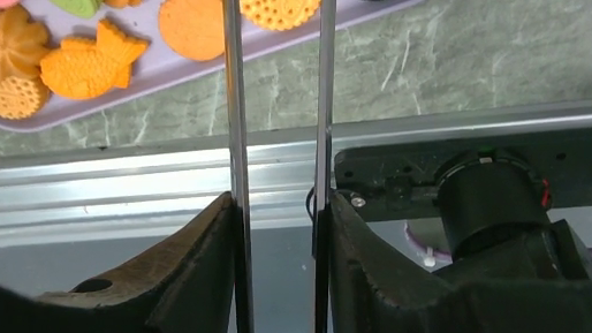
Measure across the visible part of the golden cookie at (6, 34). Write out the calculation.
Real size ≈ 3.6 cm
Edges: (4, 9), (10, 75)
Size in pixels = sqrt((10 - 4)^2 + (75 - 9)^2) = 66 px
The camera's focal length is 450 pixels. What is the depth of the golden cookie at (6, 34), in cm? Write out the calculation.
Distance = focal length * real size / size in pixels = 450 * 3.6 / 66 = 24.5 cm
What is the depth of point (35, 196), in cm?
35.6
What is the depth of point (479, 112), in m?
0.290
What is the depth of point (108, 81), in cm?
26.0
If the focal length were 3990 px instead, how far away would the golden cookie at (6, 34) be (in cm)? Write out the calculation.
Distance = focal length * real size / size in pixels = 3990 * 3.6 / 66 = 217.6 cm
